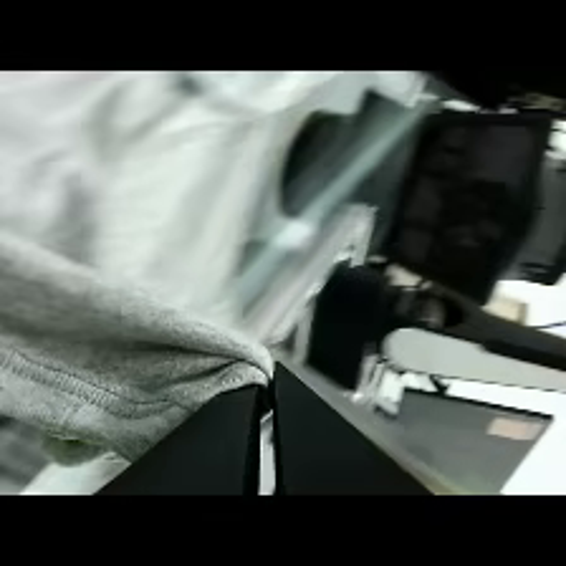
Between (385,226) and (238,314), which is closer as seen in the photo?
(238,314)

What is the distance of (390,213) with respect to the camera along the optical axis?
3.481 feet

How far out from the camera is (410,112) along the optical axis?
88.6cm

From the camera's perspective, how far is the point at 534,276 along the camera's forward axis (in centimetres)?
161.8

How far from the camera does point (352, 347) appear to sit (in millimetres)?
673

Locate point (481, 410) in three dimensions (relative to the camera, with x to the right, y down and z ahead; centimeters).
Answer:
(55.4, 30.1, 154.5)

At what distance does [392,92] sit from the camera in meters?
0.76

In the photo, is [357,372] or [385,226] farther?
[385,226]

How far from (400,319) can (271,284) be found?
6.49 inches

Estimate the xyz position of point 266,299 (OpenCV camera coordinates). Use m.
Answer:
(0.003, 0.006, 0.566)

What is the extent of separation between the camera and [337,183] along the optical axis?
656 mm

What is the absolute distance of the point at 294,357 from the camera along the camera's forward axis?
66.7 cm

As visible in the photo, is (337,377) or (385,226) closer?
(337,377)

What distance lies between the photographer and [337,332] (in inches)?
26.60

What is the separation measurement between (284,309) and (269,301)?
0.03 metres

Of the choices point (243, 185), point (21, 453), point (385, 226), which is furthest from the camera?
point (385, 226)

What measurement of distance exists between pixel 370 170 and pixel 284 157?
12.42 inches

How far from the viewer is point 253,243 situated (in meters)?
0.49

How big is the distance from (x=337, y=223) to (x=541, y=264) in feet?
3.55

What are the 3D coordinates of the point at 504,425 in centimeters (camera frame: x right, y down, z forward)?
(61.0, 33.9, 153.9)

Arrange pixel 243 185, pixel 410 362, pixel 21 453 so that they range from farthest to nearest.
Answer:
pixel 410 362
pixel 243 185
pixel 21 453

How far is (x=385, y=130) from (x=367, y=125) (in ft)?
0.30

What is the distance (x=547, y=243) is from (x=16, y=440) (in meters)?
1.55
